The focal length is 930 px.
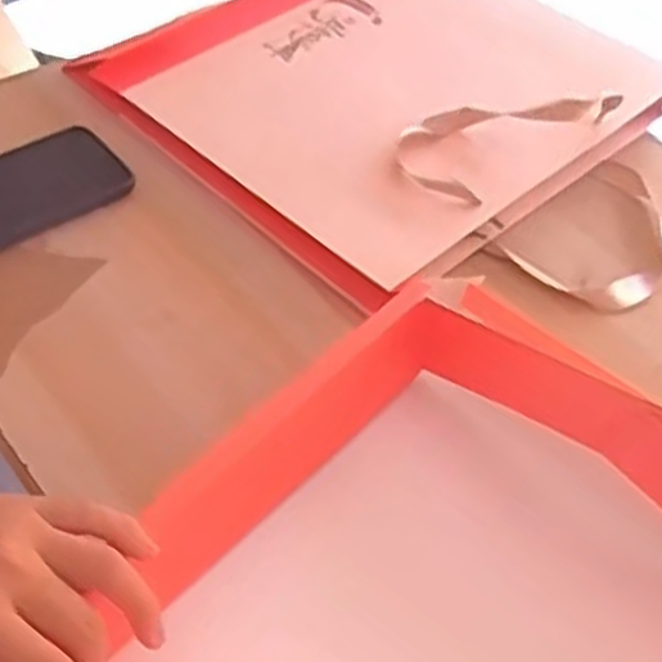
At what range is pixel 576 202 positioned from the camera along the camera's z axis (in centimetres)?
76.4

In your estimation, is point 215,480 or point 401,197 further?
point 401,197

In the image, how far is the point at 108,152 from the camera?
69.1 centimetres

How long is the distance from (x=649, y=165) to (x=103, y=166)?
17.42 inches

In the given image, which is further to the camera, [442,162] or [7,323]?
[442,162]

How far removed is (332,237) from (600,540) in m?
0.275

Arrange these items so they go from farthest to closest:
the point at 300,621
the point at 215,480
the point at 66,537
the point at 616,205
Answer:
the point at 616,205, the point at 300,621, the point at 215,480, the point at 66,537

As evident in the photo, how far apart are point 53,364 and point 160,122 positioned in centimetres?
23.3

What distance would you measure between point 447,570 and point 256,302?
0.735ft

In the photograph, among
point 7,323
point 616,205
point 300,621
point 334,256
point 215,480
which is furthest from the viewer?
point 616,205

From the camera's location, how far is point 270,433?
0.495 meters

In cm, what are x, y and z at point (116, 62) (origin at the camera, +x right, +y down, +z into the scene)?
(-17.3, -21.2, 75.4)

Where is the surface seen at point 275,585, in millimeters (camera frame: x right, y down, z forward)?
(-32, 147, 527)

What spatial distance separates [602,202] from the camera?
77.0 centimetres

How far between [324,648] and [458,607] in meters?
0.081

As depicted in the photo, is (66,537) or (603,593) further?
(603,593)

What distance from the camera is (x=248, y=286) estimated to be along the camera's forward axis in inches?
25.83

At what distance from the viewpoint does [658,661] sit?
1.702 feet

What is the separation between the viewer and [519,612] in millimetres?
539

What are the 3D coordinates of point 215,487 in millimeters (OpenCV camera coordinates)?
(-60, 81, 474)

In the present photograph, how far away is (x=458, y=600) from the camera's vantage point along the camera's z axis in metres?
0.543

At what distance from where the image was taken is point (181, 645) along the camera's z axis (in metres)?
0.504

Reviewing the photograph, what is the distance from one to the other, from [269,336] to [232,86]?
0.233m
